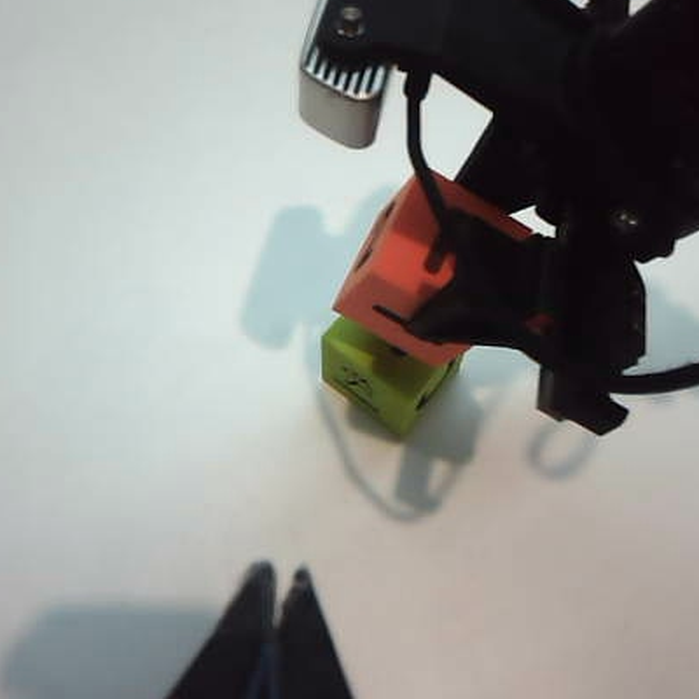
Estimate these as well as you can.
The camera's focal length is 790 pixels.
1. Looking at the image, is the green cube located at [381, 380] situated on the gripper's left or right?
right
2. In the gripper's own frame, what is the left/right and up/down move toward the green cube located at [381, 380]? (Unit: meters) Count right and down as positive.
0.017, 0.127
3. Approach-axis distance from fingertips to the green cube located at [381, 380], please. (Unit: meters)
0.219
